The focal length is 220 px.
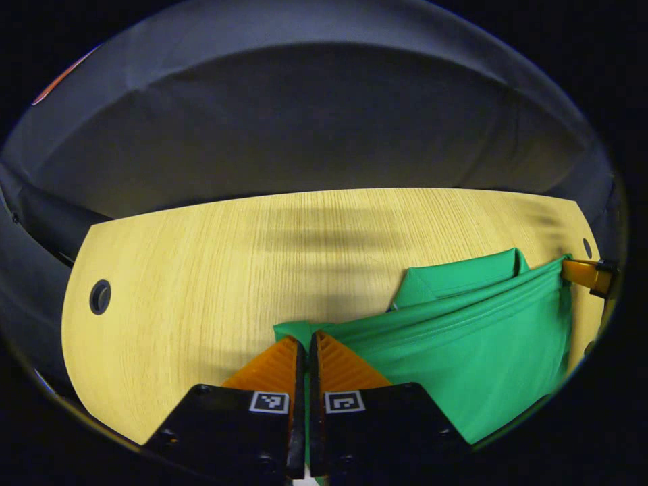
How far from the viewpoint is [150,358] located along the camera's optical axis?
0.428ft

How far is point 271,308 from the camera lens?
170mm

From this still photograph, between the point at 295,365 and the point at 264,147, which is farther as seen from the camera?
the point at 264,147

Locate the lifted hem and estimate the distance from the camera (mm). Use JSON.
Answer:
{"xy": [475, 310], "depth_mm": 156}

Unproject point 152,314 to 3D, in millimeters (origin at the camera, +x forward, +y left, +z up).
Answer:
(157, 174, -82)

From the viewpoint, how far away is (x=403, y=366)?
13.9cm

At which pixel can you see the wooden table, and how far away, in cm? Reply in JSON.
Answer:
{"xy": [205, 283], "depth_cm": 18.0}

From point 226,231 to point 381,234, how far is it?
0.526ft

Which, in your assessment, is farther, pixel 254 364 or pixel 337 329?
pixel 337 329

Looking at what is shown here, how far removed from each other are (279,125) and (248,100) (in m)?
0.037

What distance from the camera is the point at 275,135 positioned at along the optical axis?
0.526ft

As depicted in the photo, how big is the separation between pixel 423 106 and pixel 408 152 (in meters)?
0.060

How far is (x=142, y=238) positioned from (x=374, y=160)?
29.9cm

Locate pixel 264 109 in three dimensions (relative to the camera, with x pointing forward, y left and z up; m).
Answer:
(0.133, 0.044, 0.119)

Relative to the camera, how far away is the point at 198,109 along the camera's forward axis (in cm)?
11.8

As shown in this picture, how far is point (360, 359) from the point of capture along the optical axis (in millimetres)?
105

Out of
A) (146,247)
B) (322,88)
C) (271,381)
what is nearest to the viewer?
(271,381)

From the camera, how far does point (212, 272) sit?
7.35 inches

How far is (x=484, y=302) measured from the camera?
159mm
